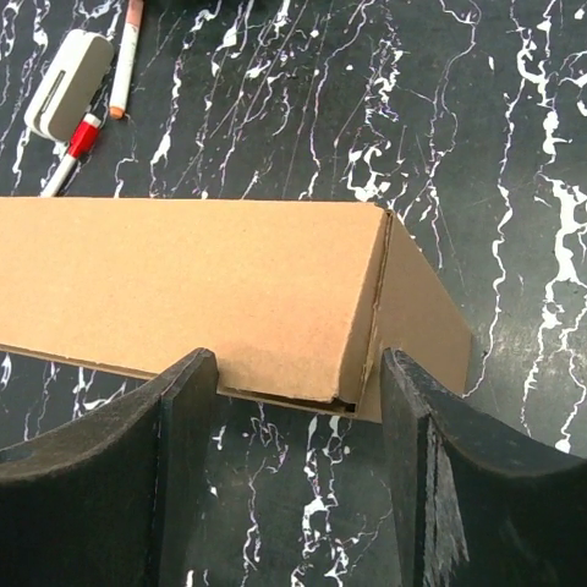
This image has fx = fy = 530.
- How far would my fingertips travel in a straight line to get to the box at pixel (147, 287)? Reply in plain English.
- The straight-line distance between the gripper tips and the box at pixel (147, 287) is 5.9cm.
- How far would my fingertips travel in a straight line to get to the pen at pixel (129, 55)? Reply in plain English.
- The straight-line distance between the gripper tips and the pen at pixel (129, 55) is 43.8cm.
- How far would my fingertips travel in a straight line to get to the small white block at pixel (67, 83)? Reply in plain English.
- The straight-line distance between the gripper tips and the small white block at pixel (67, 83) is 43.9cm.
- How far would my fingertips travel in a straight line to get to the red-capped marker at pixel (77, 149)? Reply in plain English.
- The straight-line distance between the gripper tips and the red-capped marker at pixel (77, 149) is 41.3cm.
